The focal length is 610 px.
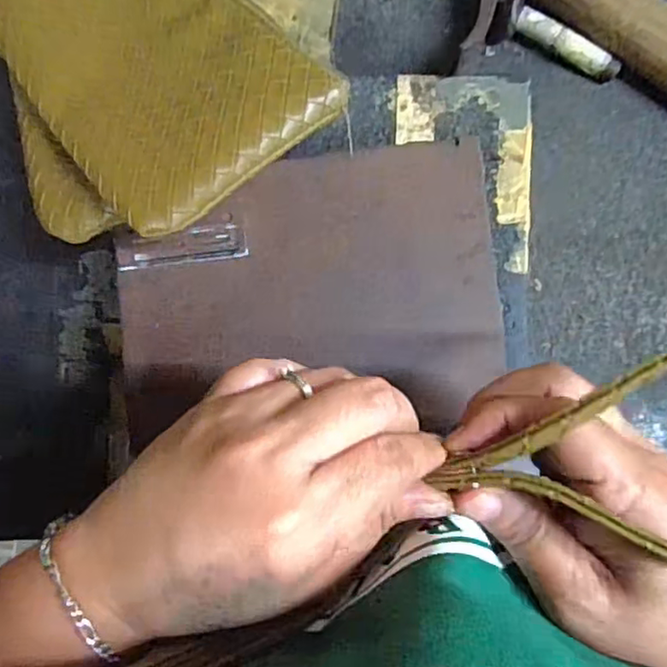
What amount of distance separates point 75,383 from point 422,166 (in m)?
0.236

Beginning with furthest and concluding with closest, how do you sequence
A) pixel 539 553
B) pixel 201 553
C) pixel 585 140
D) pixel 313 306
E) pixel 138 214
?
pixel 585 140
pixel 313 306
pixel 138 214
pixel 539 553
pixel 201 553

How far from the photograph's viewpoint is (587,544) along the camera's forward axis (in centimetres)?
19.8

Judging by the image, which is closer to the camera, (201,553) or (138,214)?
(201,553)

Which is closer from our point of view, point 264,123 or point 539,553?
point 539,553

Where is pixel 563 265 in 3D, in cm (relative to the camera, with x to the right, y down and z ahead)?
(12.2, -3.5, 35.1)

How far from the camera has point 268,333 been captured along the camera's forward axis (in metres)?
0.288

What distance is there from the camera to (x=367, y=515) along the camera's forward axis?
166 millimetres

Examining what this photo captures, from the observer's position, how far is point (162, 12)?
1.003ft

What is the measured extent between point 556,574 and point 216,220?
0.206 metres

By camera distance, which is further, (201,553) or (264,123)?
(264,123)

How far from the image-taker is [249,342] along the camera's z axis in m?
0.289

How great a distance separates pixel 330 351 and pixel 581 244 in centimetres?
15.9

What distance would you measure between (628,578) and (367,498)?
8.5 centimetres

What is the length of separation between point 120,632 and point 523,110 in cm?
29.2

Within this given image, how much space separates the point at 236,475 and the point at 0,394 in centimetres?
27.2

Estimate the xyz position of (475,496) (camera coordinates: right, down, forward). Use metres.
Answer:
(0.044, 0.052, 0.195)

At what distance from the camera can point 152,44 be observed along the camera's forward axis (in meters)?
0.299

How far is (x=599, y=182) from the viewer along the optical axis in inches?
14.05

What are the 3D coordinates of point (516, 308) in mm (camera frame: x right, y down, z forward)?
(87, -11, 311)

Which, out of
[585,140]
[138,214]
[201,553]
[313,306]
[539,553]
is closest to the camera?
[201,553]

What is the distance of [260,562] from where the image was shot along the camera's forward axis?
0.508 ft

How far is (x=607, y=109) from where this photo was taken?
1.185 ft
